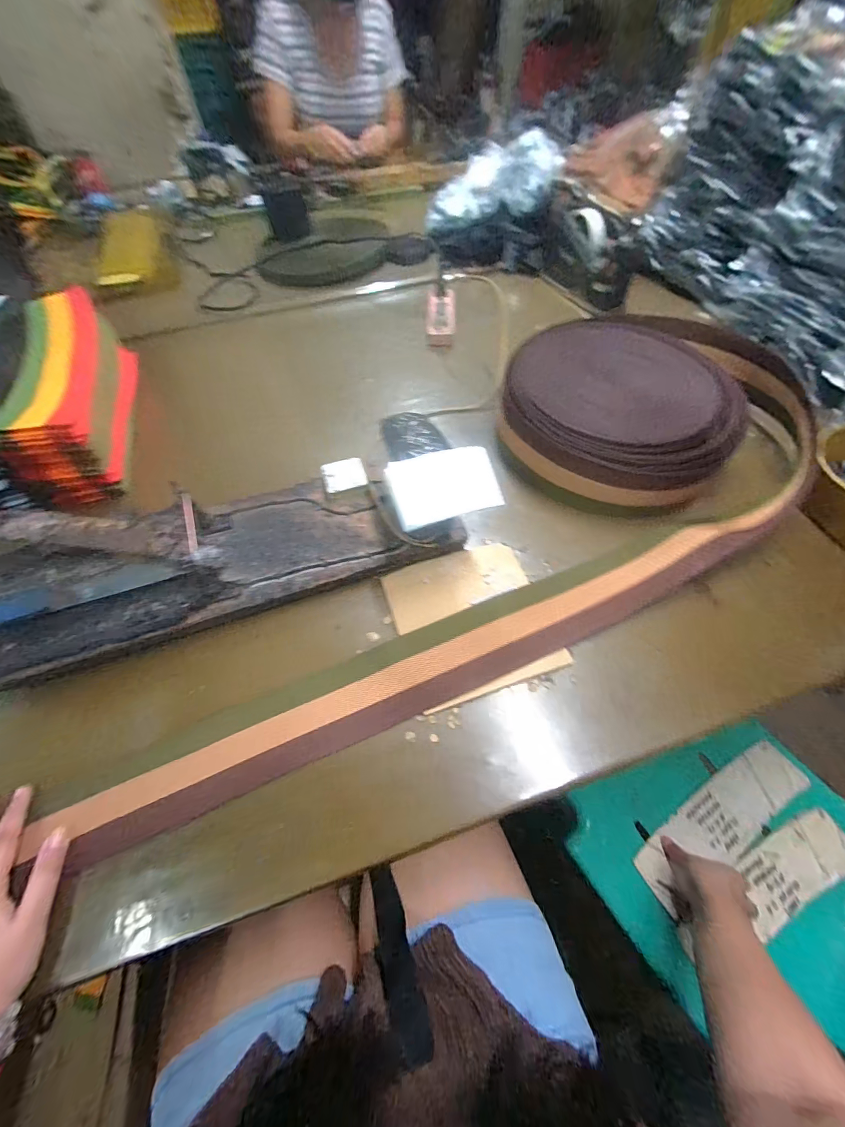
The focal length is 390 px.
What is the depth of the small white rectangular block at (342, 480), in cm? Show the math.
Endpoints: (322, 483), (367, 473)
True size ≈ 5.6 cm
Apparent size = √((367 - 322)² + (483 - 473)²) = 46 px
Depth = focal length · true size / apparent size = 390 · 5.6 / 46 = 47.5 cm
